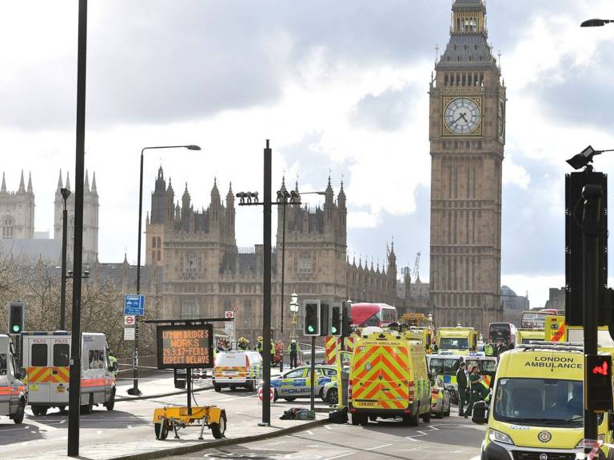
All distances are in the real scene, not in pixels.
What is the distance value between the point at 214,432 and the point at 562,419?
9288 mm

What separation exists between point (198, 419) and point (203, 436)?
0.65 meters

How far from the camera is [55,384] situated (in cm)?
3691

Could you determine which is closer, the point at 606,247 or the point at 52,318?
the point at 606,247

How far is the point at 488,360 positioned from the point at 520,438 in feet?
83.8

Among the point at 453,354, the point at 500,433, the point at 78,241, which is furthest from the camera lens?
the point at 453,354

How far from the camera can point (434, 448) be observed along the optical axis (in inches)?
969

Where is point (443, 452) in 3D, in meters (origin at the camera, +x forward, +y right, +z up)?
(23.69, 2.36, -3.86)

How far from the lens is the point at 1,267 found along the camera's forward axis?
63.6m

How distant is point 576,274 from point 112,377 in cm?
2875

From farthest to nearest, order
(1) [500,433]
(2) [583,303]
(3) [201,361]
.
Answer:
(3) [201,361] > (1) [500,433] > (2) [583,303]

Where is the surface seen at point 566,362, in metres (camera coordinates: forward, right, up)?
(18.71, 3.54, -1.82)

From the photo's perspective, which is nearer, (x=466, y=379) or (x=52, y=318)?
(x=466, y=379)

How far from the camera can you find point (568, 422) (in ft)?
58.9

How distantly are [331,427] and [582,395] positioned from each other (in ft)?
42.3

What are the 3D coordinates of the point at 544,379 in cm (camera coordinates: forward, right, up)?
(1858, 322, -203)

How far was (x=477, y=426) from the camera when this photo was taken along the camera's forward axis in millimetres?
31415

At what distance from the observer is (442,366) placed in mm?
44188

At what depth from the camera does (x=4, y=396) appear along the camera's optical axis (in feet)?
106

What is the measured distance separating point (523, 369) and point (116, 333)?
49.5 m

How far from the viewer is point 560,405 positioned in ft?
59.9

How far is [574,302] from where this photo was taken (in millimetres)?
12033

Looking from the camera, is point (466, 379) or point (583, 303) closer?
point (583, 303)
